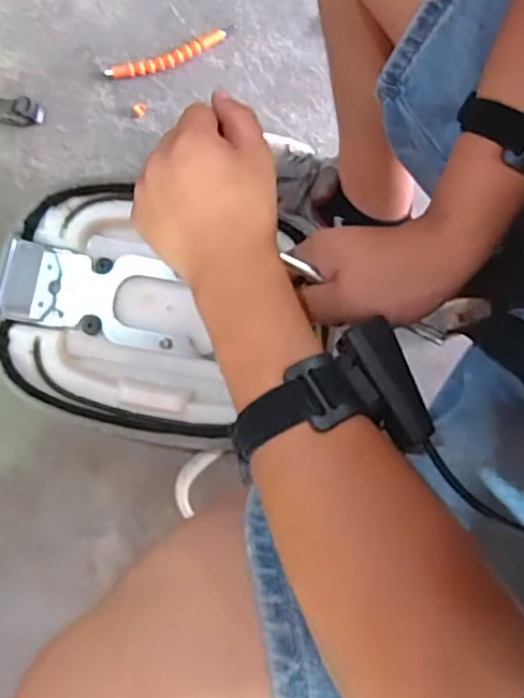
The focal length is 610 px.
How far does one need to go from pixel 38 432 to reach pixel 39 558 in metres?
0.135

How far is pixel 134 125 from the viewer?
75.9 cm

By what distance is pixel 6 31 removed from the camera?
75.6 cm

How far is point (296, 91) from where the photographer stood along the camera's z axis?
30.39 inches

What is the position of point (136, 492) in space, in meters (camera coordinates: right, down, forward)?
(-0.153, 0.158, 0.777)

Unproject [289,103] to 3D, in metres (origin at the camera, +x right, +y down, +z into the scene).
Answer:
(0.035, -0.334, 0.772)

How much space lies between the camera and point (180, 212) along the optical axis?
0.338 m

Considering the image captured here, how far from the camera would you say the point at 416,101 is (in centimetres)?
42.5

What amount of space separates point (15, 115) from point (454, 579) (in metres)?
0.737

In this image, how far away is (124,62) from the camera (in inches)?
29.50

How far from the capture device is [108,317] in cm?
68.6

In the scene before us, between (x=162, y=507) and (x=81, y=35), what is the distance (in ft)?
2.025

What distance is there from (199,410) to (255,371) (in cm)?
36.6

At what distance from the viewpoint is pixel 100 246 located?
69.2 cm

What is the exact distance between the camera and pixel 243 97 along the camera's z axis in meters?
0.772

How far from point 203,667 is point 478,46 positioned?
37.7 centimetres

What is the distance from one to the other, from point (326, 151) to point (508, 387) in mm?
460

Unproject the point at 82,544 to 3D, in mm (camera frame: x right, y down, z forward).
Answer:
(-207, 208, 743)

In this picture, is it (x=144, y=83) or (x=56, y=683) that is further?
(x=144, y=83)
